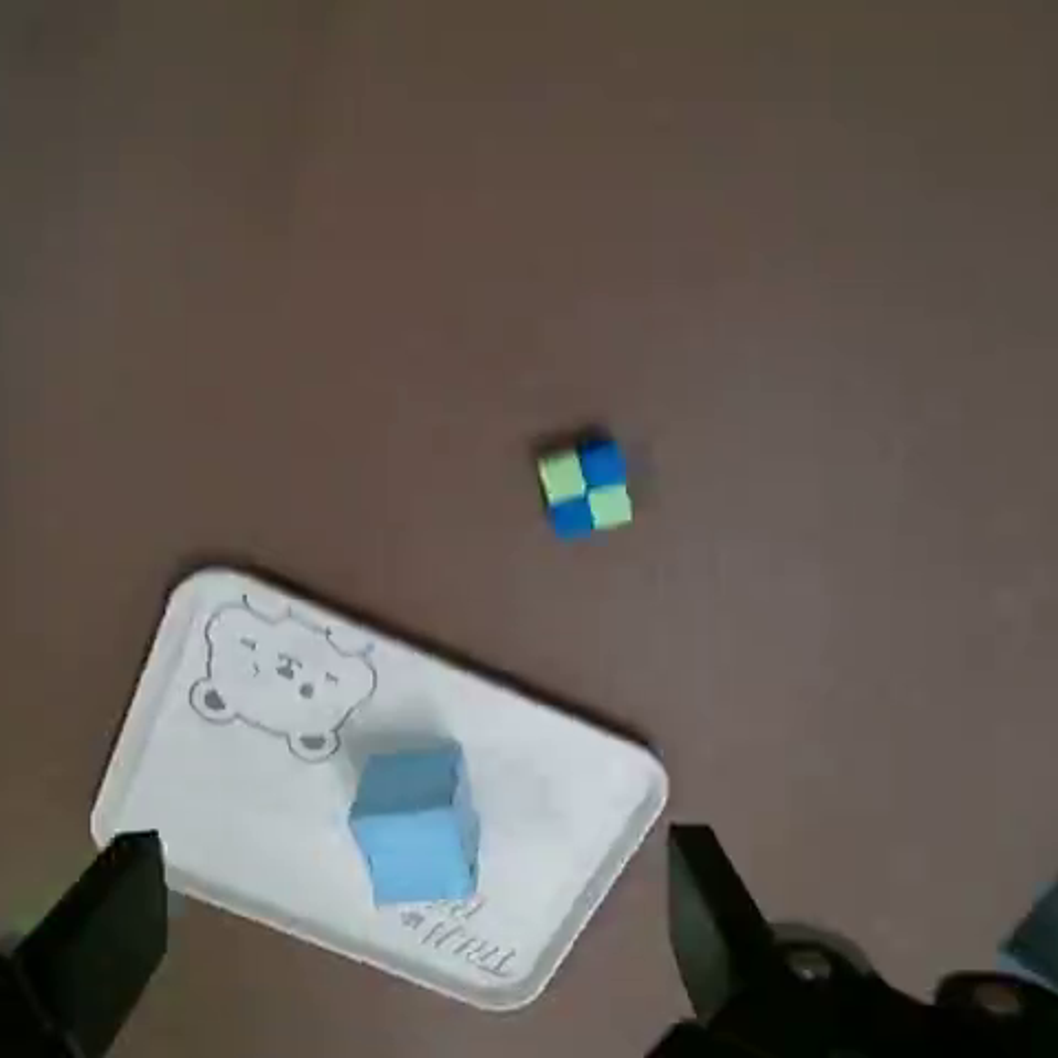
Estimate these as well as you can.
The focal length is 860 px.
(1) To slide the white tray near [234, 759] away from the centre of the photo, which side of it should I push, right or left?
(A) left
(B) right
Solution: (B) right
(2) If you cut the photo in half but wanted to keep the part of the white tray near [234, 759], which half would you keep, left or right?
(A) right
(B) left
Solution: (B) left
